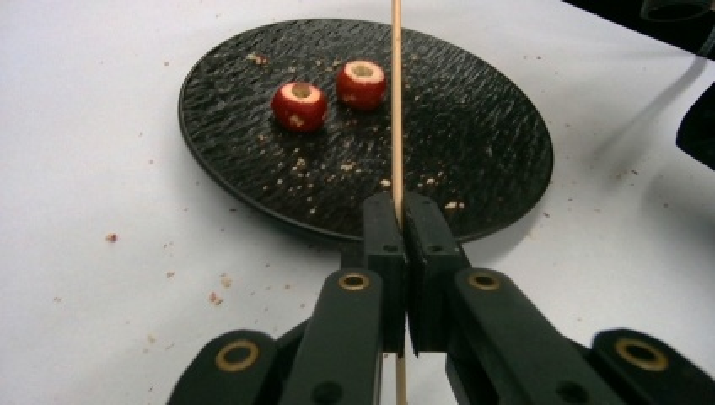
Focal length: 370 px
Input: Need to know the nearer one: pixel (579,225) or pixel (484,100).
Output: Comparing pixel (579,225) and pixel (484,100), the smaller distance from the camera belongs to pixel (579,225).
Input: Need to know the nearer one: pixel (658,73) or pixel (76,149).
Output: Comparing pixel (658,73) and pixel (76,149), the smaller distance from the camera belongs to pixel (76,149).
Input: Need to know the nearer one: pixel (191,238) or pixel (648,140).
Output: Comparing pixel (191,238) and pixel (648,140), the smaller distance from the camera belongs to pixel (191,238).
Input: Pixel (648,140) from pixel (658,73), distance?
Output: The vector from pixel (648,140) to pixel (658,73) has a length of 14.1 cm.
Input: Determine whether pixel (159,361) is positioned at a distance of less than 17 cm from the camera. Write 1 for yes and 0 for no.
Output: 1
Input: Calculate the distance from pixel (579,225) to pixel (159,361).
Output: A string stretched from pixel (579,225) to pixel (159,361) would measure 20.7 cm.
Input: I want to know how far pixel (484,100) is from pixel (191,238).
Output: As the crow flies, pixel (484,100) to pixel (191,238) is 19.5 cm.
